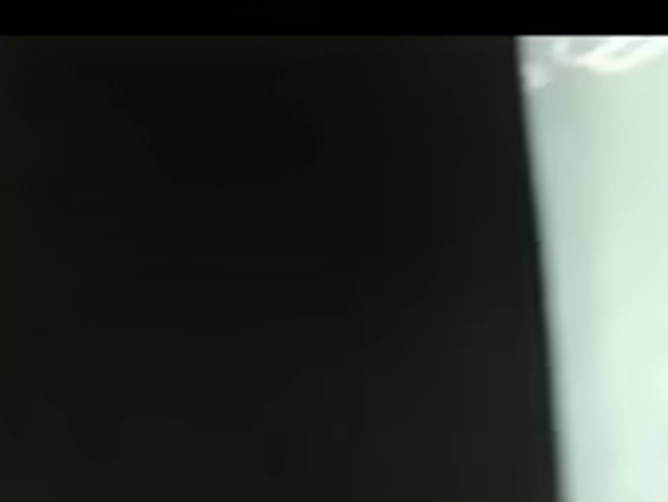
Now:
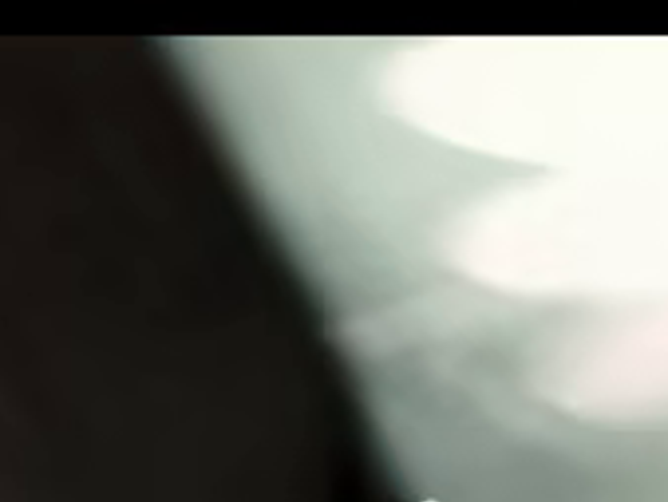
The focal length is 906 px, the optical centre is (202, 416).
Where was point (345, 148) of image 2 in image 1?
[604, 438]
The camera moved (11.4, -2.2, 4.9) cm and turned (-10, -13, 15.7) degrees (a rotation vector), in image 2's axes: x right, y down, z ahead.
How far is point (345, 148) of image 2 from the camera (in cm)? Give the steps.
Same point in image 1: (604, 438)
Lens distortion: small
With the camera's turn undone = (604, 438) rotated by (10, 13, -15.7) degrees = (860, 111)
Shift in x = 860 - 345 = 515 px
Pixels from centre = 860 - 202 = 658 px
Depth = (focal length * move right - pixels from centre * move ahead) / shift = (906 * 11.4 - 658 * 4.9) / 515 = (10328.4 - 3224.2) / 515 = 7104.2 / 515 = 13.8 cm
